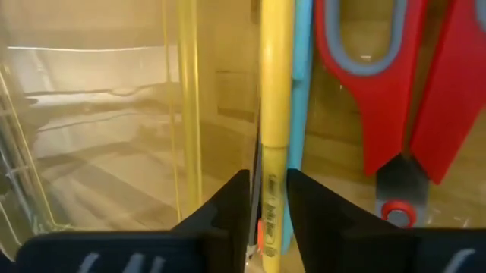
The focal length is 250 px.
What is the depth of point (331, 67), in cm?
8.7
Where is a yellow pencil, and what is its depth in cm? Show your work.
Pixel: (276, 83)
Edge pixels: (261, 136), (289, 136)
Span in the image = 289 - 261 = 28 px
Actual span ≈ 1.1 cm
Distance from the camera = focal length × actual span / span in the image = 250 × 1.1 / 28 = 9.8 cm
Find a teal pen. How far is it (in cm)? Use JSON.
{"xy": [301, 90], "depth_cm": 9.7}
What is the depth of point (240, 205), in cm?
7.1
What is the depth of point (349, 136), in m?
0.100
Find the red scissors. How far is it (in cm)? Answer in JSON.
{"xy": [387, 98], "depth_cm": 8.1}
